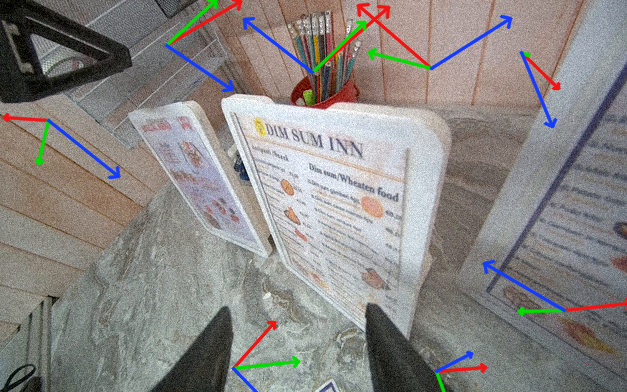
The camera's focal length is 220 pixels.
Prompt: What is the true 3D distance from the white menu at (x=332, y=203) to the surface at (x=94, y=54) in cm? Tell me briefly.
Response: 22 cm or so.

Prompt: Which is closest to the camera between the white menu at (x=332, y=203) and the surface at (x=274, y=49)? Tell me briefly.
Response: That would be the white menu at (x=332, y=203).

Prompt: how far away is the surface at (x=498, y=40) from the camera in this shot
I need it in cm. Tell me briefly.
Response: 29 cm from the camera.

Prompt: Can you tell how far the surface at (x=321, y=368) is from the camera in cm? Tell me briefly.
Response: Roughly 23 cm.

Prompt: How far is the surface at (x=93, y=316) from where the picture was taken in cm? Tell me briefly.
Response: The camera is 44 cm from the surface at (x=93, y=316).

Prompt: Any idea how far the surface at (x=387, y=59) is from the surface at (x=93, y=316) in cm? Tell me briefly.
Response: Around 73 cm, point to point.

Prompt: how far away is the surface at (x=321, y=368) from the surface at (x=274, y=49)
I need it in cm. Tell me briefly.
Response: The distance is about 61 cm.

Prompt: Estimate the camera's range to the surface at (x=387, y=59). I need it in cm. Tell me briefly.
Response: Depth: 40 cm.

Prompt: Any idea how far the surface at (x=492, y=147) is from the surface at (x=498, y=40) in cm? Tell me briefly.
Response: About 13 cm.

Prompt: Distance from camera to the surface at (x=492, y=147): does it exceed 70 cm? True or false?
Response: False.

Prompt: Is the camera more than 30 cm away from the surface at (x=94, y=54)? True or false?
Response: False.

